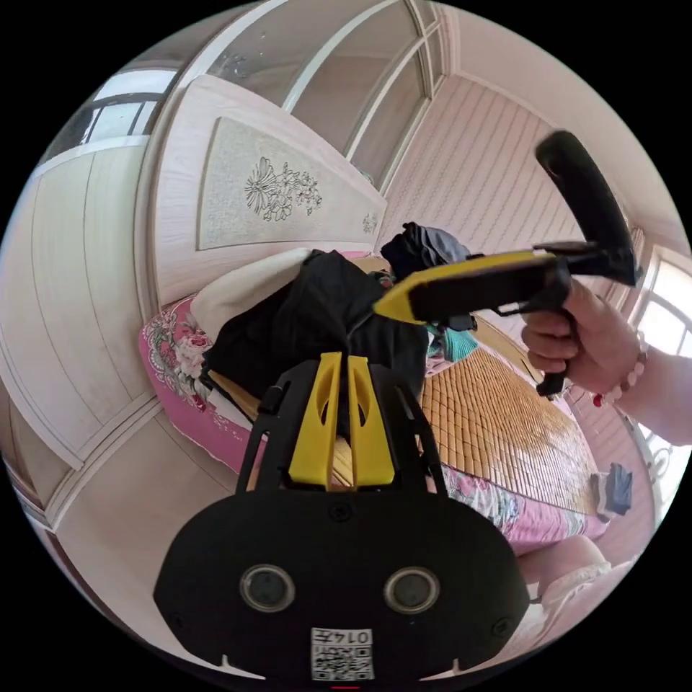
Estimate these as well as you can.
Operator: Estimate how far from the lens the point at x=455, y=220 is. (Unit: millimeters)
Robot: 1666 mm
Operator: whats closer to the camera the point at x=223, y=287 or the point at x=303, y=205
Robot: the point at x=223, y=287
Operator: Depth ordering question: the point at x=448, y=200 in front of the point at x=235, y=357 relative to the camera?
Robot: no
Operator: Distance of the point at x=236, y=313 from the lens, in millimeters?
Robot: 235 mm
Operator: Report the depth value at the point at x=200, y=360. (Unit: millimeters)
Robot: 346 mm
